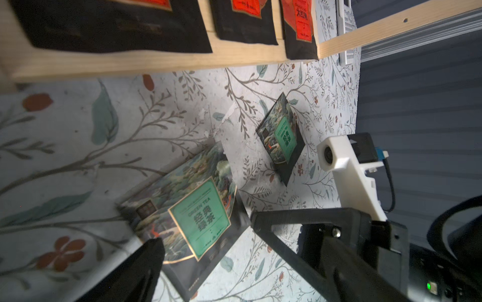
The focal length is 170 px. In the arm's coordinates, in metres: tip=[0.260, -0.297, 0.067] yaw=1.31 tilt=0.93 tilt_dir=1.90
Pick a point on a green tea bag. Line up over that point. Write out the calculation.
Green tea bag: at (182, 208)
Spot straight below the gripper: (194, 222)
Offset right in the image: about -0.009 m
Offset up in the image: about 0.012 m
Image right, in the arm's axes = (cos(yaw), sin(yaw)) = (cos(1.31), sin(1.31)) = (0.258, 0.966)
Image up, in the arm's axes = (-sin(yaw), cos(yaw)) = (-0.966, 0.258)
Move = offset right * image right + offset up * image up = -0.009 * (0.258, 0.966) + 0.012 * (-0.966, 0.258) = (-0.014, -0.006) m
Goal = tip + move = (0.260, -0.297) + (-0.014, -0.006) = (0.246, -0.303) m
Length of the move = sqrt((-0.014)^2 + (-0.006)^2) = 0.015 m
Already lined up (within 0.02 m)? 0.015 < 0.02, so yes
